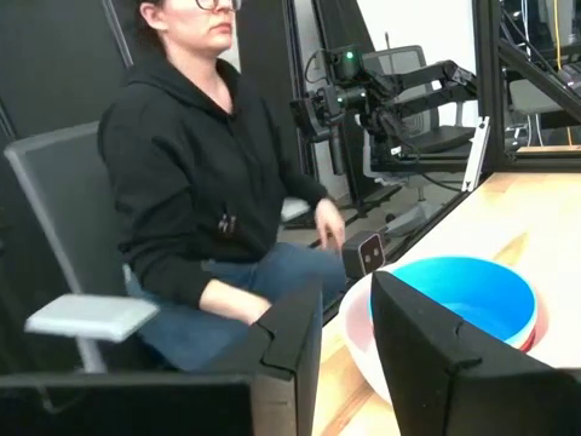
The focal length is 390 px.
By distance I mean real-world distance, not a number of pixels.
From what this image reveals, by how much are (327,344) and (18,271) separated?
1.33m

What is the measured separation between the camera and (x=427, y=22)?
9.408 feet

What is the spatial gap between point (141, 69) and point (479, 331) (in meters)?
0.75

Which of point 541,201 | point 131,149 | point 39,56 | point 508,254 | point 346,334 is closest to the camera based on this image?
point 346,334

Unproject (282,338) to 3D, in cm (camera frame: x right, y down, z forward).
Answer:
(-0.1, 2.1, 6.8)

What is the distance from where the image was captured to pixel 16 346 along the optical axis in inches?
53.72

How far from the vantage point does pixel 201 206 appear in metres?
0.74

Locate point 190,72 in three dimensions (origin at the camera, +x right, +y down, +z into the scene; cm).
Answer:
(-17.8, -26.2, 72.4)

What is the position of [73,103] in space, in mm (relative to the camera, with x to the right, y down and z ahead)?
(-808, -427, 1520)

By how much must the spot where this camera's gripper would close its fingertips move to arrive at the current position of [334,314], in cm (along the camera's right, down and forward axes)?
(3.2, 8.6, 32.3)

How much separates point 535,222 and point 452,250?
0.430 feet

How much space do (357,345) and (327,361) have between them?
0.08m

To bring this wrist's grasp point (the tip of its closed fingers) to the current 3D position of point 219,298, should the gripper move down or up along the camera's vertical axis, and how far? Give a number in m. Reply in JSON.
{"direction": "down", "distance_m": 0.113}

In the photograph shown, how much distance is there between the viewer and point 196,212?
2.424 ft

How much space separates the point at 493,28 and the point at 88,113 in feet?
4.71

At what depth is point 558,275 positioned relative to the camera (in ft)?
1.30

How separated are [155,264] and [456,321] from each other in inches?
26.22

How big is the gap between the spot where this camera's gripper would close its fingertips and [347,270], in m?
0.36

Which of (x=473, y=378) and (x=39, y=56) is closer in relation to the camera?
(x=473, y=378)

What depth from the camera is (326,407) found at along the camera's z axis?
314 millimetres

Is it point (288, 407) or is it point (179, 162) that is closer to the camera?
point (288, 407)

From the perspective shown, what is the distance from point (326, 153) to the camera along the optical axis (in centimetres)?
350.1

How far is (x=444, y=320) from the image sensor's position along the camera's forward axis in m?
0.07

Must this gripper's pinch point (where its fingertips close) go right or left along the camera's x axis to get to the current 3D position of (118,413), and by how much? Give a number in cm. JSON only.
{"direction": "left", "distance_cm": 3.3}

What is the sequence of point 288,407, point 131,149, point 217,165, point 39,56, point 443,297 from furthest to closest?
point 39,56 > point 217,165 > point 131,149 > point 443,297 > point 288,407

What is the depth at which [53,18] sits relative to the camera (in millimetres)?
1470
